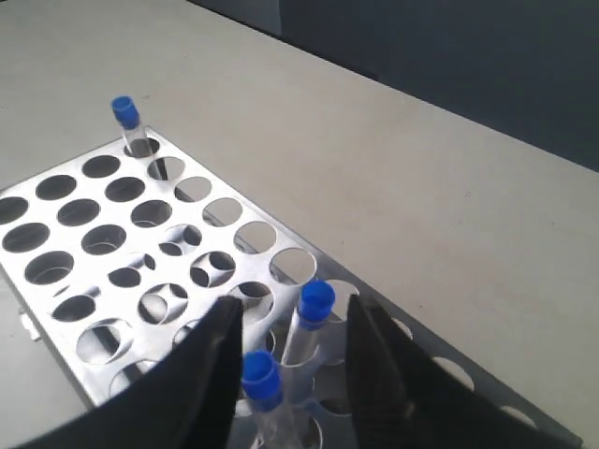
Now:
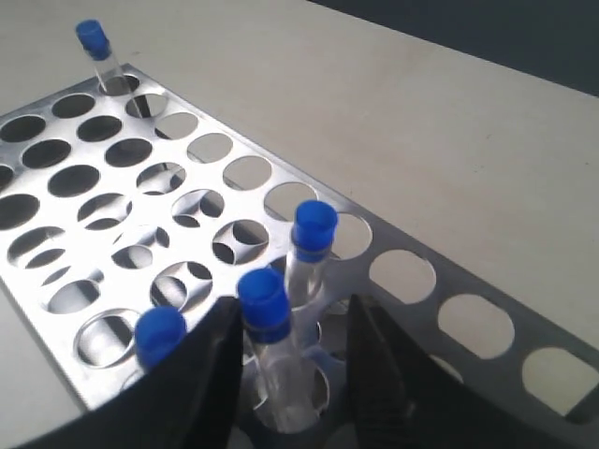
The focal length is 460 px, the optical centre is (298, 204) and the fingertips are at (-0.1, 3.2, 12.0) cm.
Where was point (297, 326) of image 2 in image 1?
[293, 384]
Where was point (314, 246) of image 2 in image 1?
[314, 318]
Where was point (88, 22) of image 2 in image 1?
[122, 98]
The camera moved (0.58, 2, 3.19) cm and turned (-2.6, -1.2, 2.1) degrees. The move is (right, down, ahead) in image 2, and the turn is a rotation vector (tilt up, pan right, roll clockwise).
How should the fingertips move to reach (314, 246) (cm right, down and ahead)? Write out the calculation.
Match in image 1: (314, 318)
Lens distortion: small
Corrected for the turn = (314, 318) rotated by (2.6, 1.2, -2.1) degrees = (327, 295)
Parallax in y = 295 - 246 = 49 px
Pixels from centre = 295 - 204 = 91 px
Depth = (focal length · move down - pixels from centre · move ahead) / parallax = (460 · 2 - 91 · 3.19) / 49 = (920 - 290.29) / 49 = 629.71 / 49 = 12.9 cm
Right of the camera = (x - centre x) · depth / focal length = (314 - 298) · 12.9 / 460 = 0.4 cm
Down from the camera = (y - centre y) · depth / focal length = (246 - 204) · 12.9 / 460 = 1.2 cm
Offset = (right, down, depth) - fingertips = (0.4, 1.2, 12.9) - (-0.1, 3.2, 12.0) = (0.5, -2.0, 0.9) cm
Between the fingers? no
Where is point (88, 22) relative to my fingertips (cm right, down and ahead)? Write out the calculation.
Match in image 1: (122, 98)
Lens distortion: small
Corrected for the turn = (122, 98) rotated by (2.6, 1.2, -2.1) degrees = (127, 83)
Parallax in y = 83 - 22 = 61 px
Pixels from centre = 83 - 204 = -121 px
Depth = (focal length · move down - pixels from centre · move ahead) / parallax = (460 · 2 - (-121) · 3.19) / 61 = (920 - (-385.99)) / 61 = 1305.99 / 61 = 21.4 cm
Right of the camera ≈ -9.7 cm
Down from the camera ≈ -8.4 cm
Offset = (right, down, depth) - fingertips = (-9.7, -8.4, 21.4) - (-0.1, 3.2, 12.0) = (-9.6, -11.6, 9.4) cm
Between the fingers? no
